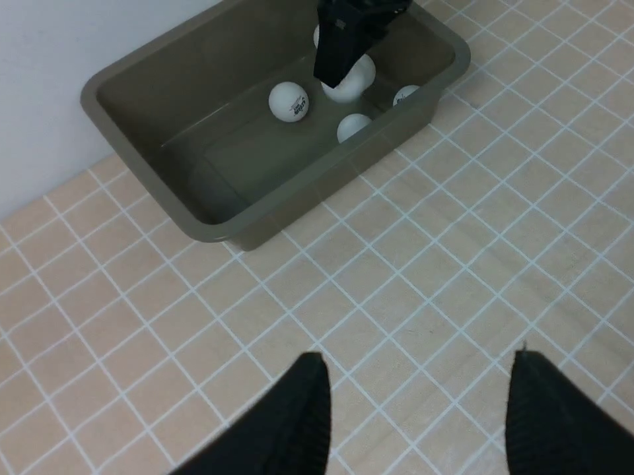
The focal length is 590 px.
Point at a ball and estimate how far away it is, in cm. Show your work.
Pixel: (288, 97)
Edge pixels: (268, 102), (308, 102)
Size in pixels = 308 - 268 = 40 px
Real size: about 4.0 cm
Depth = focal length * real size / size in pixels = 590 * 4.0 / 40 = 59.0 cm
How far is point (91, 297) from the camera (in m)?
0.538
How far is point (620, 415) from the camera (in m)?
0.475
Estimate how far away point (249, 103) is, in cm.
64.3
